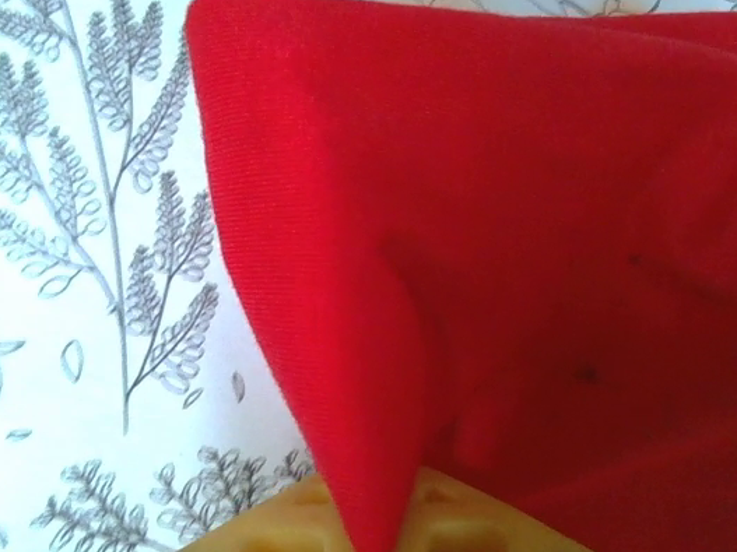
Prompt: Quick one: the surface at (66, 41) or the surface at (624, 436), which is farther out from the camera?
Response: the surface at (624, 436)

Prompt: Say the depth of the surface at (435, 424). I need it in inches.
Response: 3.9in

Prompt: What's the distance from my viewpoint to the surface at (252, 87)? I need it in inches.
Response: 3.0in

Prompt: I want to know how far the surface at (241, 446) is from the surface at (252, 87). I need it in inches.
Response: 2.4in

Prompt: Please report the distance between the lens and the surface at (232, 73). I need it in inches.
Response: 3.1in

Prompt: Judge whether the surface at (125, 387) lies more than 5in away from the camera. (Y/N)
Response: N

